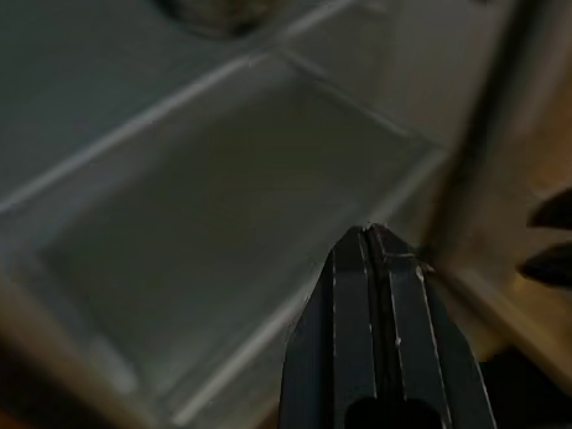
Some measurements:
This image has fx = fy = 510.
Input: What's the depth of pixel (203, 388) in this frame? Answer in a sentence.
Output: It's about 48.7cm away.
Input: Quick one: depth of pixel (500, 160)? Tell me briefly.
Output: Estimated at 60.6cm.
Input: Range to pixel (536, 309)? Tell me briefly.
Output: 73.7cm or so.
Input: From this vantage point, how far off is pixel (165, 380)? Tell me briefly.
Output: Depth: 49.7cm.
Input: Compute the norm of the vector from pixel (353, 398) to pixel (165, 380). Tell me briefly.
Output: Roughly 46.4cm in a straight line.
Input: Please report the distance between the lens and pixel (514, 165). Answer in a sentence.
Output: The camera is 59.4cm from pixel (514, 165).
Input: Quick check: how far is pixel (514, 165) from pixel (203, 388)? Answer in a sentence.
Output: It's about 43.4cm.
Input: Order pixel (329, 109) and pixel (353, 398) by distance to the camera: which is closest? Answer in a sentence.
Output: That's pixel (353, 398).
